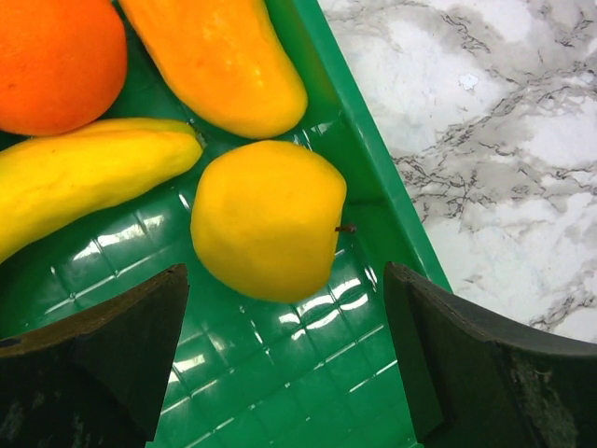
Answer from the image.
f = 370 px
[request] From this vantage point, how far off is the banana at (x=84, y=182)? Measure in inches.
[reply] 5.6in
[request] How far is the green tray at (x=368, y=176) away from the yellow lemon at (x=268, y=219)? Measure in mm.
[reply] 58mm
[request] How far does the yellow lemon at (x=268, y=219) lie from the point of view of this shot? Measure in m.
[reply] 0.148m
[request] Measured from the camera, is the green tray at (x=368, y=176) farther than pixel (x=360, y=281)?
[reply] No
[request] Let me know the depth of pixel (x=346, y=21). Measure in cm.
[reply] 22.6cm
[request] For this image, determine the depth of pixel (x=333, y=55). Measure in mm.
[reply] 164mm
